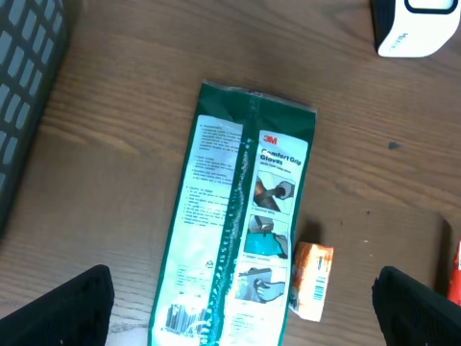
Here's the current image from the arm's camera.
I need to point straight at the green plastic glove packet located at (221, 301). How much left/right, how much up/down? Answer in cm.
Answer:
2.0 left; 17.9 down
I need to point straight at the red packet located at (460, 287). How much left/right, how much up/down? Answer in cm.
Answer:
25.0 right; 20.0 down
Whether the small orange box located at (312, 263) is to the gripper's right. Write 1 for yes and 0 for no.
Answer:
1
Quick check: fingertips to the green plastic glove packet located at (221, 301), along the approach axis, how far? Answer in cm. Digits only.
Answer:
15.2
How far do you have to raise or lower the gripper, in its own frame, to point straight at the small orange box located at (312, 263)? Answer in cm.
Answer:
15.2 down
